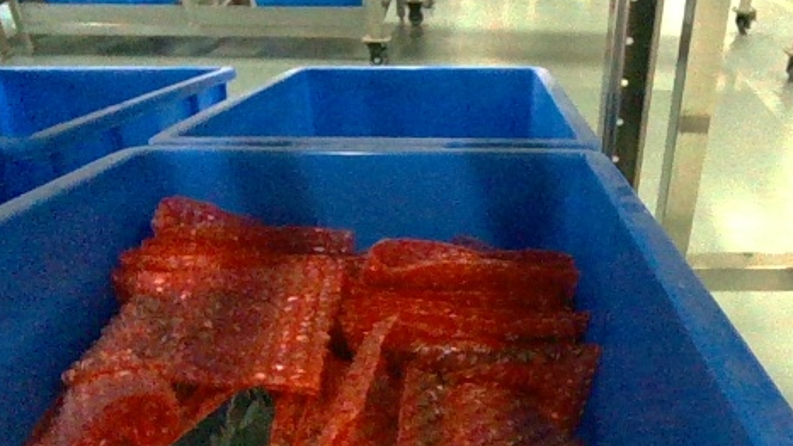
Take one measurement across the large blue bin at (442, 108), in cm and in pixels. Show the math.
Physical size ≈ 34.9 cm
Edges: (211, 108), (574, 108)
Apparent size = 574 − 211 = 363 px
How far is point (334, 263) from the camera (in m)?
0.439
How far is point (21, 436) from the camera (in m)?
0.350
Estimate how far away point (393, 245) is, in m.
0.419
